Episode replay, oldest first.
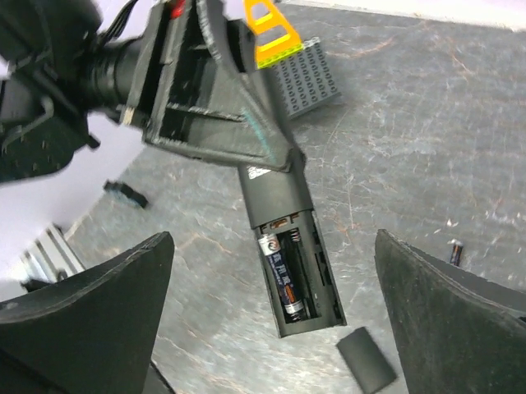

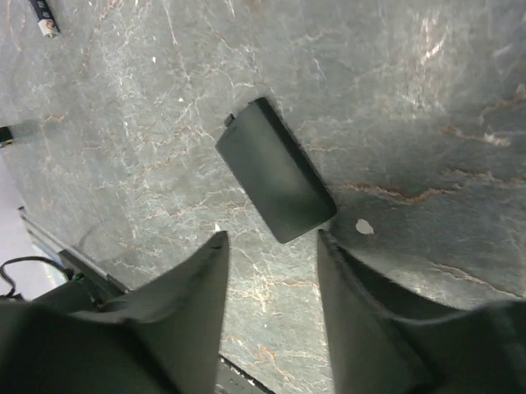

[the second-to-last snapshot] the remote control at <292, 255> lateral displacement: right by 0.01 metres
